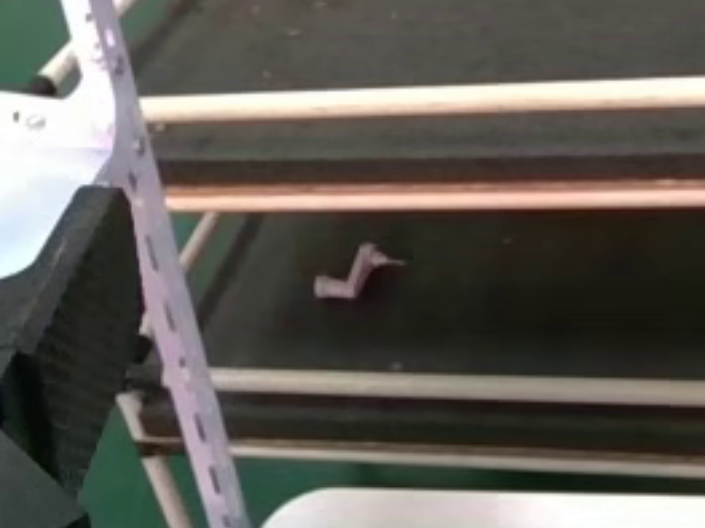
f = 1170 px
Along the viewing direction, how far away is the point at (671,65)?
roughly 1.19 meters

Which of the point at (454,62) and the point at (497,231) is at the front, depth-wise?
the point at (454,62)

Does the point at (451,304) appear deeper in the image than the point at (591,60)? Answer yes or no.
yes

